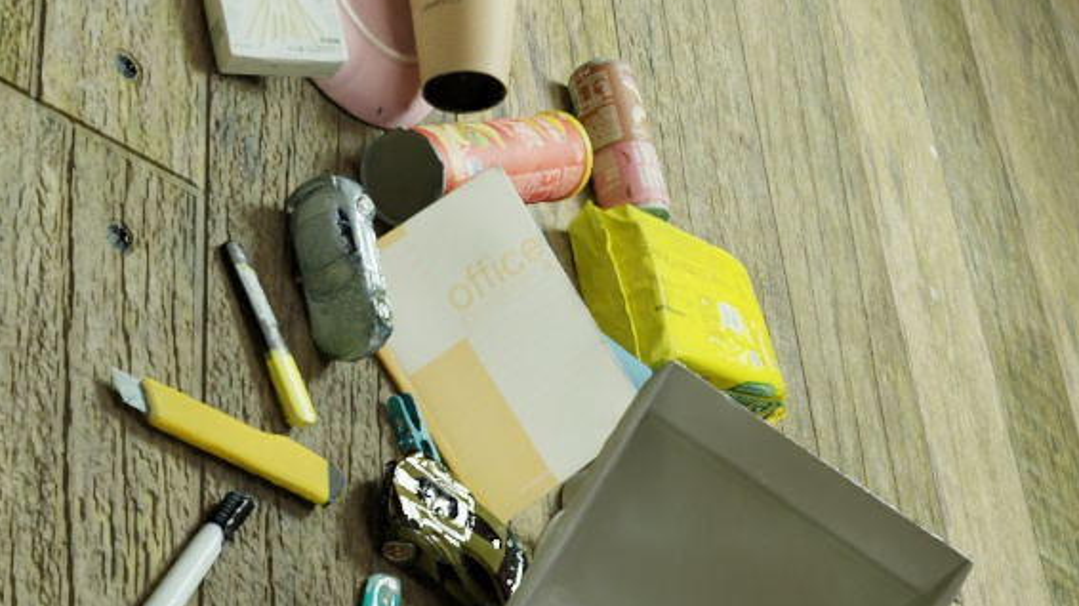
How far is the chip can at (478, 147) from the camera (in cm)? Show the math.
Edge pixels: (361, 182), (592, 147)
Physical size parallel to the image plane: about 17.0 cm
Apparent size = sqrt((592 - 361)^2 + (182 - 147)^2) = 234 px
Focal length: about 1750 px
Depth = focal length * physical size / apparent size = 1750 * 17.0 / 234 = 127.1 cm
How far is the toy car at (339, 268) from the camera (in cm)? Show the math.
Edge pixels: (322, 175), (353, 361)
Physical size parallel to the image plane: about 11.9 cm
Apparent size = sqrt((353 - 322)^2 + (361 - 175)^2) = 189 px
Depth = focal length * physical size / apparent size = 1750 * 11.9 / 189 = 110.2 cm
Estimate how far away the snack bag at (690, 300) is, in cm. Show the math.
Edge pixels: (584, 204), (783, 418)
Physical size parallel to the image plane: about 24.0 cm
Apparent size = sqrt((783 - 584)^2 + (418 - 204)^2) = 292 px
Depth = focal length * physical size / apparent size = 1750 * 24.0 / 292 = 143.8 cm
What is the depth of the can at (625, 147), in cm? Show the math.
Edge pixels: (599, 59), (634, 206)
Physical size parallel to the image plane: about 12.7 cm
Apparent size = sqrt((634 - 599)^2 + (206 - 59)^2) = 151 px
Depth = focal length * physical size / apparent size = 1750 * 12.7 / 151 = 147.2 cm
